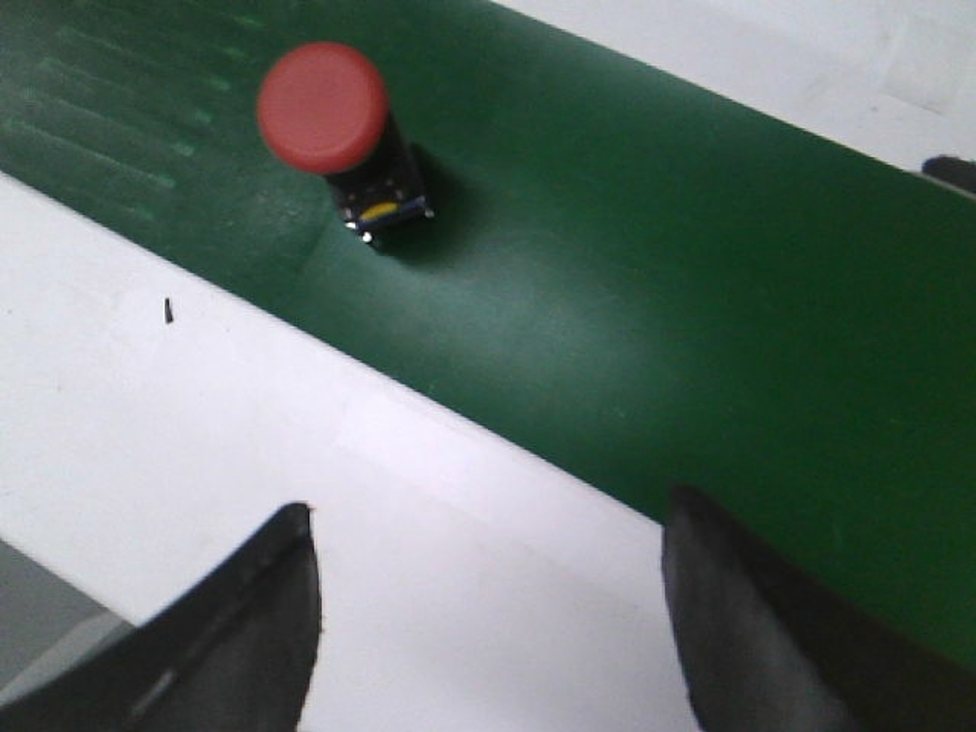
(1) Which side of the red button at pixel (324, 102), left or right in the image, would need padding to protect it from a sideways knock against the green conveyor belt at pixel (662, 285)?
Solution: right
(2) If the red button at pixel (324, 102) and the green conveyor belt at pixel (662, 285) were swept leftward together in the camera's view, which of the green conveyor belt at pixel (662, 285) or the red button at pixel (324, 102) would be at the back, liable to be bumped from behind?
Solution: the green conveyor belt
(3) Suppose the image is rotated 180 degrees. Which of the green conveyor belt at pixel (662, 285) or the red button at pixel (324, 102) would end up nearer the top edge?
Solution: the green conveyor belt
